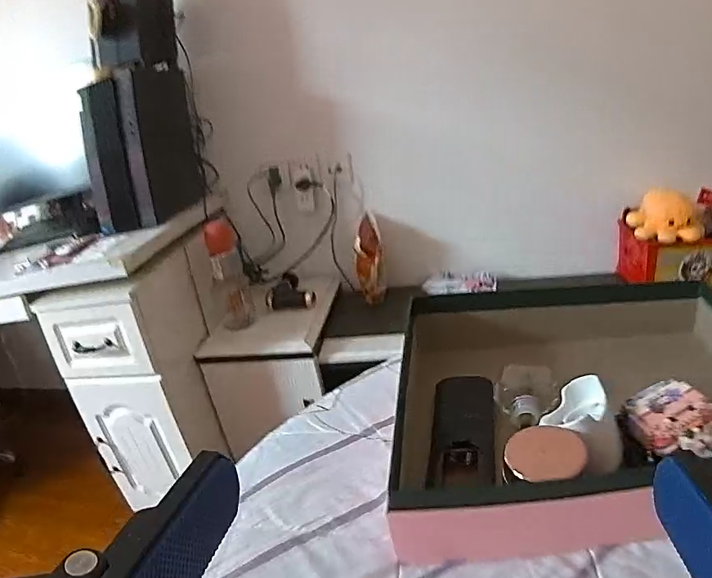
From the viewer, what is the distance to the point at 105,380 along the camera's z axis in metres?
1.010

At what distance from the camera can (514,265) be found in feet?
4.441

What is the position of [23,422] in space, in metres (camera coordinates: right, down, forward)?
(-1.413, 0.518, 1.712)

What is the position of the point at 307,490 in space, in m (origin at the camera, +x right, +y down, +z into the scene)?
(-0.035, 0.131, 0.314)

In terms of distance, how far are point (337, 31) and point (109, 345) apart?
36.33 inches

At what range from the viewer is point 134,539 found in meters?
0.076

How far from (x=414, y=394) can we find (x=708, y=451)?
0.205m

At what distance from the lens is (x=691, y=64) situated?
1060 mm

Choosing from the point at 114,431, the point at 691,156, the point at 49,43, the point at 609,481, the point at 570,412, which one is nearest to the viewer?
the point at 609,481

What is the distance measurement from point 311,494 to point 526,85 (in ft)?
3.858

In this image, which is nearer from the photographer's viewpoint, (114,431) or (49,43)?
(114,431)

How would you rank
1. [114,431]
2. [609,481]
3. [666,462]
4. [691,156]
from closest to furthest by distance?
[666,462], [609,481], [114,431], [691,156]

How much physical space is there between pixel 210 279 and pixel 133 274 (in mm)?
260

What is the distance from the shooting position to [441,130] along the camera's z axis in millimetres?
1246

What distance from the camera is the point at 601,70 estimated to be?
1120mm

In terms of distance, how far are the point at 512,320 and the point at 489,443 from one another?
0.494 ft

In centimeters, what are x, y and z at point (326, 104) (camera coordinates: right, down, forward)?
(-8.9, -48.1, 126.1)

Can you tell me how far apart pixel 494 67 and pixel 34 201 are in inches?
54.12

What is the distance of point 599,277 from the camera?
1.285 meters

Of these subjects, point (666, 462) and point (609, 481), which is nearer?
point (666, 462)

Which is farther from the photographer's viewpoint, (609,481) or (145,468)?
(145,468)

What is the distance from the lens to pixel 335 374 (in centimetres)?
113.5

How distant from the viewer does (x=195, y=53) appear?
1.247 m
